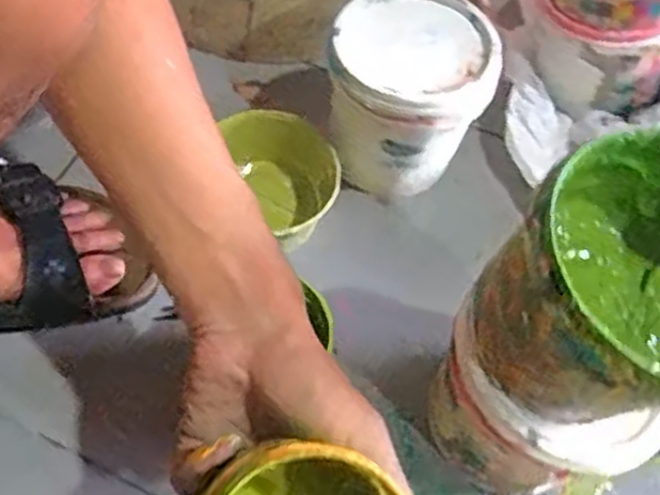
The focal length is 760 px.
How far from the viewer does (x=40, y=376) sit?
0.54 m

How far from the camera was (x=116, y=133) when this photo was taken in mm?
358

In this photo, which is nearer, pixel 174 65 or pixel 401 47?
pixel 174 65

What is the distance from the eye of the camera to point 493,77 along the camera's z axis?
55.9 centimetres

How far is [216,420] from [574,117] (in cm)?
46.1

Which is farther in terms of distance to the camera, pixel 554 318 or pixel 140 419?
pixel 140 419

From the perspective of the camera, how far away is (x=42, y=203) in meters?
0.54

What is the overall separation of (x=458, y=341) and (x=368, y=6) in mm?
274

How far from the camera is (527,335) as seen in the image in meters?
0.38

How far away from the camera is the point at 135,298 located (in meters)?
0.55

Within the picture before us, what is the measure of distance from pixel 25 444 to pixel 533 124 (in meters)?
0.47

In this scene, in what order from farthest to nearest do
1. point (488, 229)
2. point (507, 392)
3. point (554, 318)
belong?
point (488, 229)
point (507, 392)
point (554, 318)

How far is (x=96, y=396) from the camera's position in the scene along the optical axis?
53.7cm

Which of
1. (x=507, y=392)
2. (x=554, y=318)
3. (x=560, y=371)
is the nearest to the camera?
(x=554, y=318)

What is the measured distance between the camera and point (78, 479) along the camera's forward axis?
1.671ft

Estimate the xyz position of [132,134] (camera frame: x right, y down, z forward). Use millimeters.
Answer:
(-95, -55, 358)

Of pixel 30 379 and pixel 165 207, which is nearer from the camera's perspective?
pixel 165 207

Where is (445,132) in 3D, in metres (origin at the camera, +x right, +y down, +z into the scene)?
(0.084, -0.085, 0.558)

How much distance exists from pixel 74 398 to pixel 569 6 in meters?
0.47

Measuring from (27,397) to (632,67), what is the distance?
0.53 m

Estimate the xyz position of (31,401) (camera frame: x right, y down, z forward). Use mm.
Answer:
(-208, 106, 527)

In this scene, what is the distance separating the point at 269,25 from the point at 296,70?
0.06 metres

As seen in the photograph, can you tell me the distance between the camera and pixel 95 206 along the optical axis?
1.866 feet
